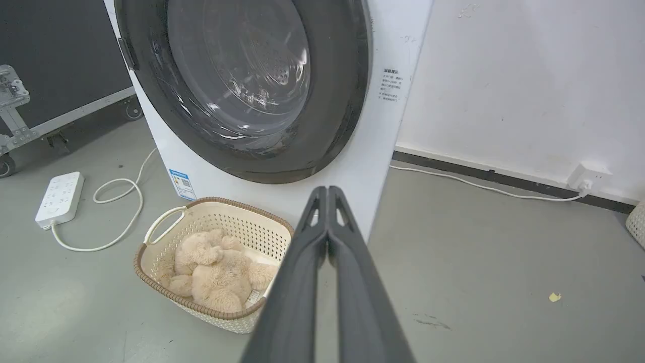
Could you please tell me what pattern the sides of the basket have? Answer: The sides of the basket are covered with many small holes.
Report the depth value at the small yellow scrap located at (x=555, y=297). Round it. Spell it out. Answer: Sixty centimetres
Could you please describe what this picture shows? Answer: A gripper points toward a front-loading washing machine, with a basket holding a fluffy stuffed toy on the grey floor in front of it and a white power strip nearby.
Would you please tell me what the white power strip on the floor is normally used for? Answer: It is normally used to plug several electrical devices into one power supply.
